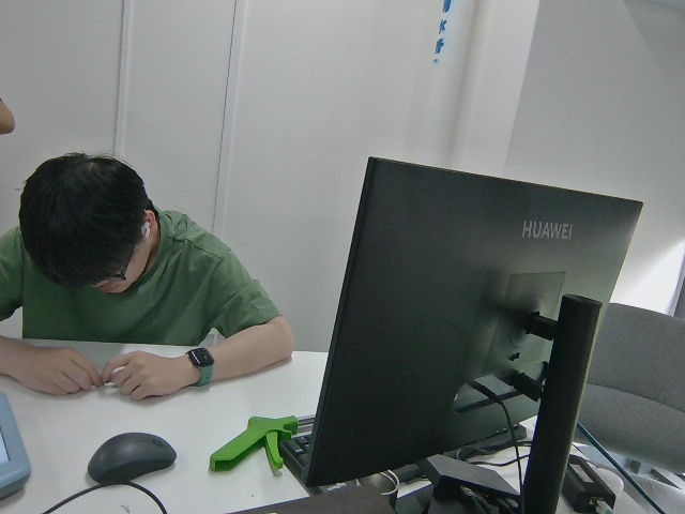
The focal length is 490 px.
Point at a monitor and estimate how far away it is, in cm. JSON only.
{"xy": [460, 254], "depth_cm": 48.4}
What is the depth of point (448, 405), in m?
0.551
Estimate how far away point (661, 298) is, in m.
2.047
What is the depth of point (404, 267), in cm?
44.5
